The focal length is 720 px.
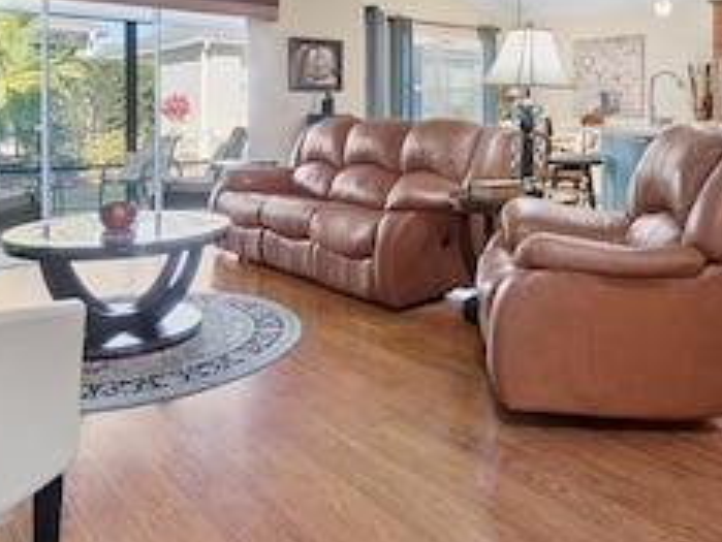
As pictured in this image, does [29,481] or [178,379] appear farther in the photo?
[178,379]

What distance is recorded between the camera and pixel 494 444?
2.33m

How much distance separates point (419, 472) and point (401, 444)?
178mm

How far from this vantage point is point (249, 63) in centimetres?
619

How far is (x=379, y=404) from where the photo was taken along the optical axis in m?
2.65

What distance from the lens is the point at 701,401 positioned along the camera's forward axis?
7.71 feet

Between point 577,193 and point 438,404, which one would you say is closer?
point 438,404

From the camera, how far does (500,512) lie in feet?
6.44

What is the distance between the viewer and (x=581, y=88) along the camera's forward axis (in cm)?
871

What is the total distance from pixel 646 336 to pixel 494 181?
4.19 ft

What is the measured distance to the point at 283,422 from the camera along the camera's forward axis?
2.52 m

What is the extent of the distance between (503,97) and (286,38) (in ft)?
11.9

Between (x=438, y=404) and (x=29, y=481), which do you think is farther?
(x=438, y=404)

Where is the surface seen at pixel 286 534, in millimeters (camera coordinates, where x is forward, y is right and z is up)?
(1917, -169, -610)

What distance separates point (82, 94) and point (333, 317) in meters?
3.13

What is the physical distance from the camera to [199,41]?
6.07 m

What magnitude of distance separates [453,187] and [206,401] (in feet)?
5.86

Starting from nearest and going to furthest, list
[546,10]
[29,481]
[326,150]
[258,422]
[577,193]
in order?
[29,481], [258,422], [326,150], [577,193], [546,10]

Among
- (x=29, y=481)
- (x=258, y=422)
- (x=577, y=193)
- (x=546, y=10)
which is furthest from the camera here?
(x=546, y=10)

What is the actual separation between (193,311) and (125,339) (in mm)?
457

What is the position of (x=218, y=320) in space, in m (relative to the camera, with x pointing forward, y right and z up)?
(3.66, -0.67, -0.20)

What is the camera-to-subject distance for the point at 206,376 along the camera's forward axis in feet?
9.61

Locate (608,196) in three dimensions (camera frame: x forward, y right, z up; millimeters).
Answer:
(4794, 1693, 534)
